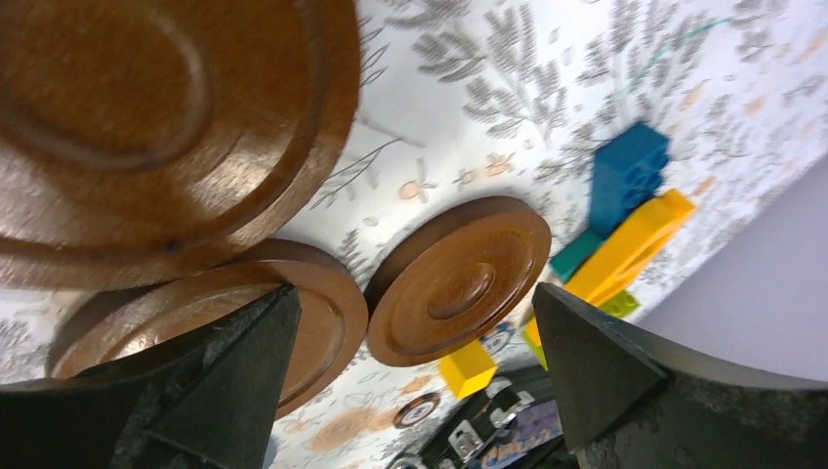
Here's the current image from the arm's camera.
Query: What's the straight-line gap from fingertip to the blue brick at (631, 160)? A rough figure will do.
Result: 5 in
